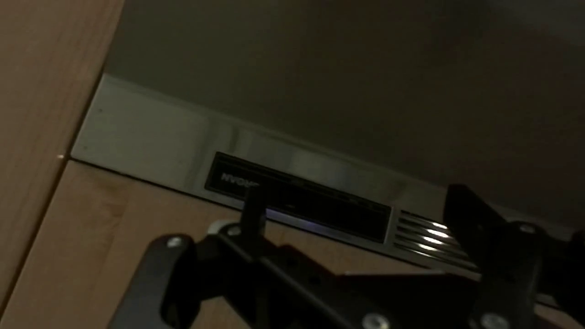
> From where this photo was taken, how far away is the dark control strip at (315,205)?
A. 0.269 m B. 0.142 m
A.
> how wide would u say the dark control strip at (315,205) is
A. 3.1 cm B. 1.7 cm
A.
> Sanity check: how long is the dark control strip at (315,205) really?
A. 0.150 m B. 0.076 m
A.
